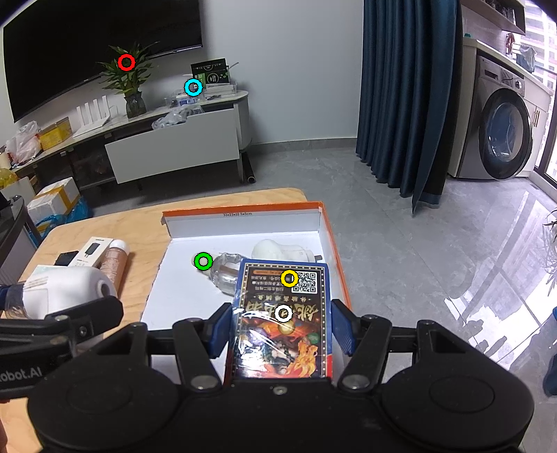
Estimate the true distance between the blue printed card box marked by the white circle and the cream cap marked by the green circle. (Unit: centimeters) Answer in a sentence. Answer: The actual distance between the blue printed card box marked by the white circle and the cream cap marked by the green circle is close to 19.1 cm.
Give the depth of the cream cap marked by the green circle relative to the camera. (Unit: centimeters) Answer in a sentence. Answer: The distance from the camera to the cream cap marked by the green circle is 29.7 cm.
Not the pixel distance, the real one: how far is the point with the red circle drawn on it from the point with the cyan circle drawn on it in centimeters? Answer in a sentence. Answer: The actual distance between the point with the red circle drawn on it and the point with the cyan circle drawn on it is close to 41.7 cm.
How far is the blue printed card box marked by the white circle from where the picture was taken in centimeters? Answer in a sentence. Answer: The z-distance from the camera to the blue printed card box marked by the white circle is 13.1 cm.
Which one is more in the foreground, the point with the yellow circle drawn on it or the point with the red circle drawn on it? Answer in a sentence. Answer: Comparing the point with the yellow circle drawn on it with the point with the red circle drawn on it, the nearer to the camera is the point with the yellow circle drawn on it.
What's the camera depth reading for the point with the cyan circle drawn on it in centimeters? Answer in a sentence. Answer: Seen from the camera, the point with the cyan circle drawn on it lies at a depth of 116.9 cm.
